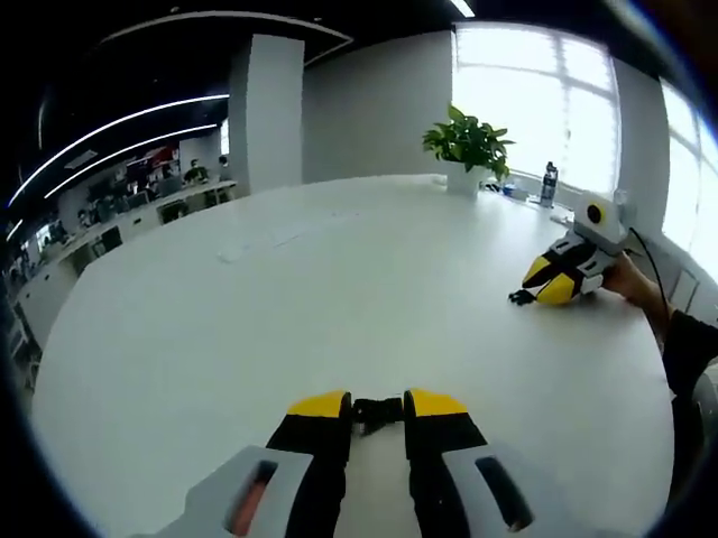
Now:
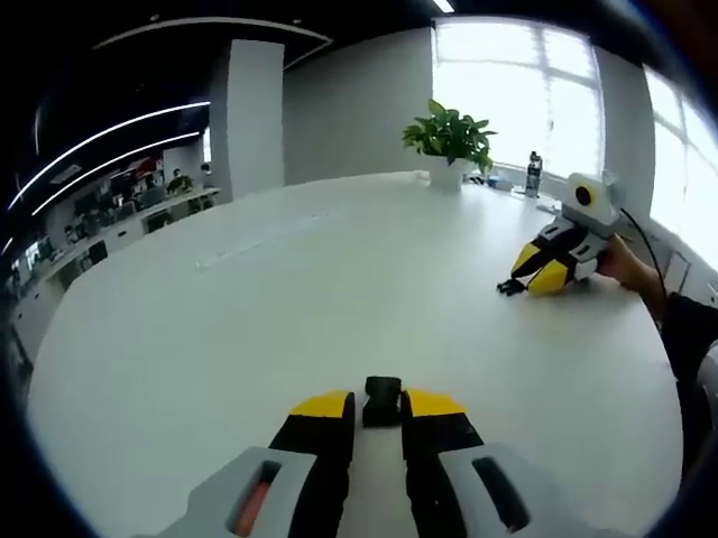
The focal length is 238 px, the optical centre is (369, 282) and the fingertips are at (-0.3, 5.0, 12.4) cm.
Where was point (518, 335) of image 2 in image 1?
[526, 343]
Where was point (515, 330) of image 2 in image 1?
[523, 338]
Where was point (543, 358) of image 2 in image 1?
[546, 364]
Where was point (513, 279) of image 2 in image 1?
[523, 290]
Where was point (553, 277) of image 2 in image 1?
[561, 290]
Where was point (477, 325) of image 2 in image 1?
[488, 330]
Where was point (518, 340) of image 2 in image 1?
[526, 348]
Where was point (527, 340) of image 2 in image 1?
[534, 348]
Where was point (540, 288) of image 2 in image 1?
[548, 300]
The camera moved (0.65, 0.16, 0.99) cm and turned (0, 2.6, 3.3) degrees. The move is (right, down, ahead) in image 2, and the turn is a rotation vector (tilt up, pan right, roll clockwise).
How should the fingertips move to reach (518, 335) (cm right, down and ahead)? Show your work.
In image 1: (526, 343)
Lens distortion: too large to triangulate
Depth by eye ≈ 16.0 cm
Right of the camera ≈ 11.9 cm
Down from the camera ≈ 4.3 cm
Offset = (right, down, depth) - fingertips = (11.9, 4.3, 16.0) - (-0.3, 5.0, 12.4) = (12.2, -0.7, 3.6) cm
Would closing now pinch that exact spot? no
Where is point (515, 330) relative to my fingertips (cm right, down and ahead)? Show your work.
In image 1: (523, 338)
Lens distortion: too large to triangulate
Depth by eye ≈ 16.5 cm
Right of the camera ≈ 11.9 cm
Down from the camera ≈ 3.9 cm
Offset = (right, down, depth) - fingertips = (11.9, 3.9, 16.5) - (-0.3, 5.0, 12.4) = (12.2, -1.1, 4.1) cm
Would closing now pinch that exact spot? no
